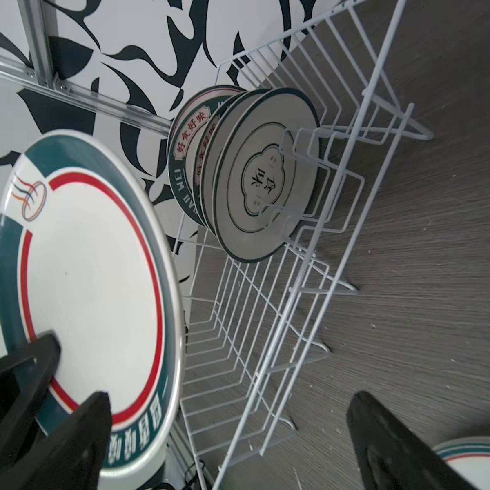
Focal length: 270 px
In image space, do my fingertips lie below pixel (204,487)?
No.
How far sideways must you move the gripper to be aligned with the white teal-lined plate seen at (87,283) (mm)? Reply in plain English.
With respect to the gripper tips, the lateral displacement of the white teal-lined plate seen at (87,283) is 88 mm left.
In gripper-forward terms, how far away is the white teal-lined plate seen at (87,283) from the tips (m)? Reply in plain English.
The forward distance from the fingertips along the gripper's axis to the white teal-lined plate seen at (87,283) is 0.073 m.
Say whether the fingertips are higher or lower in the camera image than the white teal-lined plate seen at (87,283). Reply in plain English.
In the camera image, the fingertips appear lower than the white teal-lined plate seen at (87,283).
